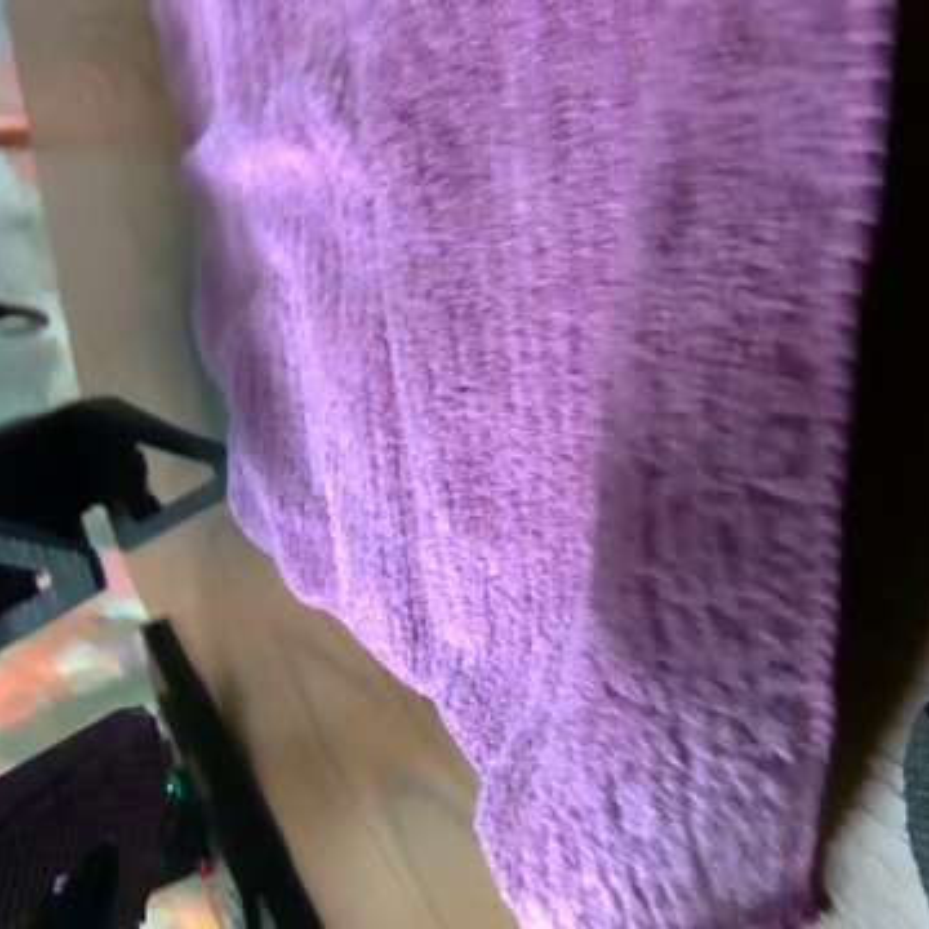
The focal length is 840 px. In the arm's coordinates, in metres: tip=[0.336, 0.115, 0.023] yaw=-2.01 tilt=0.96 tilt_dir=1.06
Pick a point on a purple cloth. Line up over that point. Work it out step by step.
Purple cloth: at (535, 192)
Spot straight below the gripper: (634, 713)
Gap right in the picture ≈ -0.050 m
Gap up in the picture ≈ 0.058 m
Picture right, in the arm's axes = (cos(yaw), sin(yaw)) = (cos(-2.01), sin(-2.01)) = (-0.425, -0.905)
Picture up, in the arm's axes = (-sin(yaw), cos(yaw)) = (0.905, -0.425)
Move = gap right · picture right + gap up · picture up = -0.050 · (-0.425, -0.905) + 0.058 · (0.905, -0.425) = (0.074, 0.021) m
Goal = tip + move = (0.336, 0.115) + (0.074, 0.021) = (0.410, 0.136) m
Distance to move = √(0.074² + 0.021²) = 0.077 m
Lined up already (within 0.02 m)? 0.077 ≥ 0.02, so no
